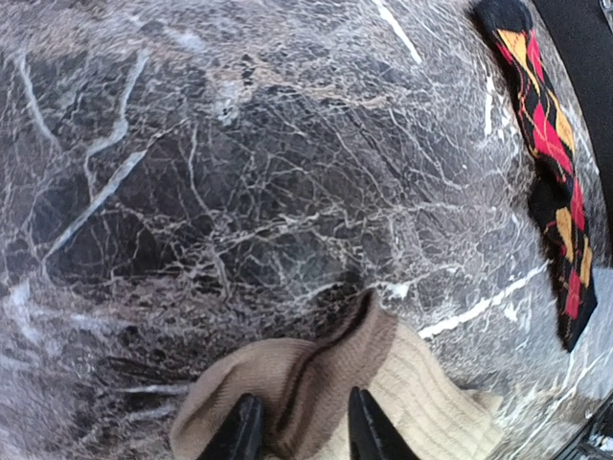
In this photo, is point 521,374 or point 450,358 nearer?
point 450,358

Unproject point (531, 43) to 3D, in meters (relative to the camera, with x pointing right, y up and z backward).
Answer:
(0.157, 0.126, -0.158)

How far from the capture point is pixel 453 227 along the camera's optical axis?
0.454 feet

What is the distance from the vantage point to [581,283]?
8.17 inches

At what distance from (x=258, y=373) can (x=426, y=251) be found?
3.30 inches

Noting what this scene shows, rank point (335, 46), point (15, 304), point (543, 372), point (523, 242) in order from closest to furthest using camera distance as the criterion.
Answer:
point (15, 304) → point (335, 46) → point (523, 242) → point (543, 372)

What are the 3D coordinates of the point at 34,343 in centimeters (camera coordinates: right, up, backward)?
(-8.3, -3.5, -7.6)

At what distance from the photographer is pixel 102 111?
8.3cm

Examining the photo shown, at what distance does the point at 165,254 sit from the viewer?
93 mm

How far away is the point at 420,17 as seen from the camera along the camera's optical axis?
130 millimetres

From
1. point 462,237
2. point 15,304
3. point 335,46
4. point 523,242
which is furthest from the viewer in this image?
point 523,242

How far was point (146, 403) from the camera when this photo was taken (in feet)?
0.30

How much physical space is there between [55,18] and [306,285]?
12.8 cm

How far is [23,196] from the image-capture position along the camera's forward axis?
74 millimetres

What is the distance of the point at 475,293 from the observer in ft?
0.48

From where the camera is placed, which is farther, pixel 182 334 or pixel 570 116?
pixel 570 116

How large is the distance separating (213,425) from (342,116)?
116 millimetres

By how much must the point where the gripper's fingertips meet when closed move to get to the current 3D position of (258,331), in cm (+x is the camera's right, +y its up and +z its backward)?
(-1.6, 2.1, -1.2)

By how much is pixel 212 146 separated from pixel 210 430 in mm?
93

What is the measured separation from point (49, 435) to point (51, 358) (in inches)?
1.26

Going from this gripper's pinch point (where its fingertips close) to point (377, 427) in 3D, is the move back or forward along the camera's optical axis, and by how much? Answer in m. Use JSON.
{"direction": "back", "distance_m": 0.026}

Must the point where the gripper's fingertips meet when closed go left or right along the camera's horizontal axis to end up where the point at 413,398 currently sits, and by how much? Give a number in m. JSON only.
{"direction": "right", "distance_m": 0.045}

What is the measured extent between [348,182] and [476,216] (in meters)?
0.08

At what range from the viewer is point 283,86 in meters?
0.10

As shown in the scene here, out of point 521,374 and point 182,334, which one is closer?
point 182,334

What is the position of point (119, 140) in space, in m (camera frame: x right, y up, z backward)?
(-0.053, 0.027, -0.086)

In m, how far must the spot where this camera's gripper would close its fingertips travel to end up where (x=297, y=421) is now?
0.008
